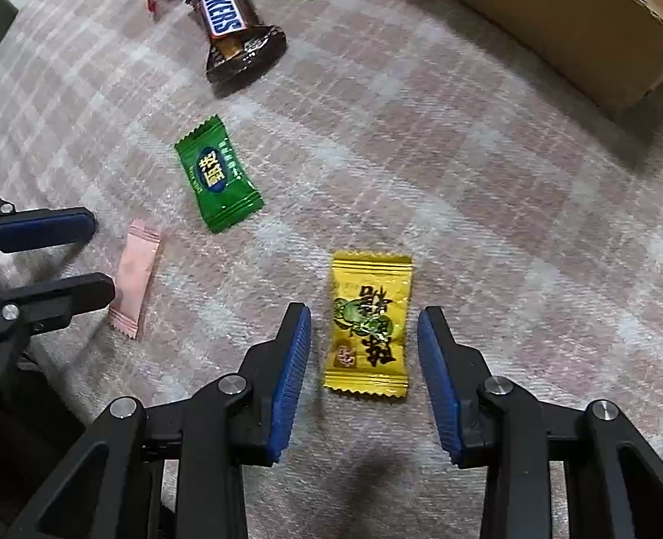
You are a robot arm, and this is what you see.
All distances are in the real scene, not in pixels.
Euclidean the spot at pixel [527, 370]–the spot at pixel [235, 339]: 10.8 centimetres
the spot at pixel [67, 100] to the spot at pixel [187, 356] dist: 18.3 centimetres
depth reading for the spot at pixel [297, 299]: 13.4 centimetres
